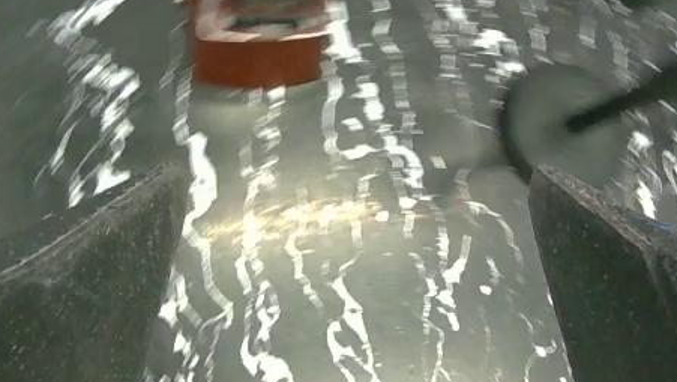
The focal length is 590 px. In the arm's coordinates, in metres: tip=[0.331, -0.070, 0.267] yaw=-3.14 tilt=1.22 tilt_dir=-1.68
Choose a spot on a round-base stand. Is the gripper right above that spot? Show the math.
Round-base stand: at (550, 93)
Where the gripper would land: (243, 257)
Gap right in the image ≈ 0.225 m
Gap up in the image ≈ 0.130 m
Image right, in the arm's axes = (cos(yaw), sin(yaw)) = (cos(-3.14), sin(-3.14)) = (-1.000, -0.002)
Image up, in the arm's axes = (-sin(yaw), cos(yaw)) = (0.002, -1.000)
Move = gap right × image right + gap up × image up = 0.225 × (-1.000, -0.002) + 0.130 × (0.002, -1.000) = (-0.225, -0.130) m
Target = tip + move = (0.331, -0.070) + (-0.225, -0.130) = (0.106, -0.200) m
Distance to move = √((-0.225)² + (-0.130)²) = 0.260 m
Lined up (within 0.02 m)? 0.260 ≥ 0.02, so no
